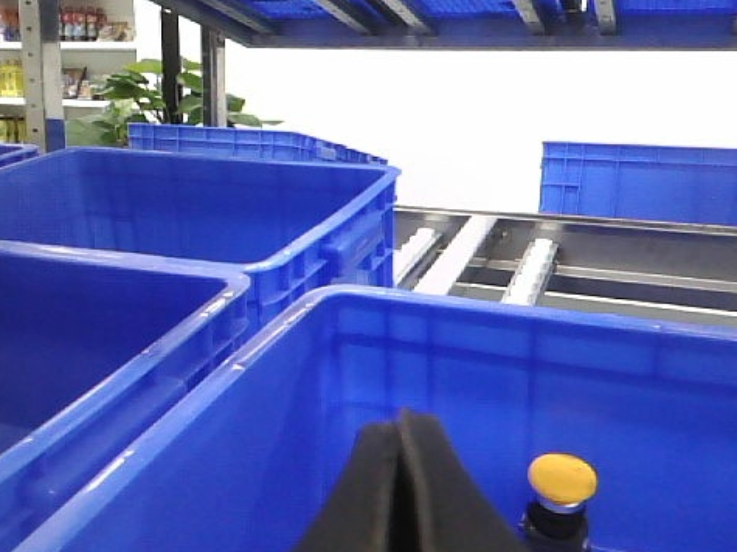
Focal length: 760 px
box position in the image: 515,318
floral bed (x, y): not visible
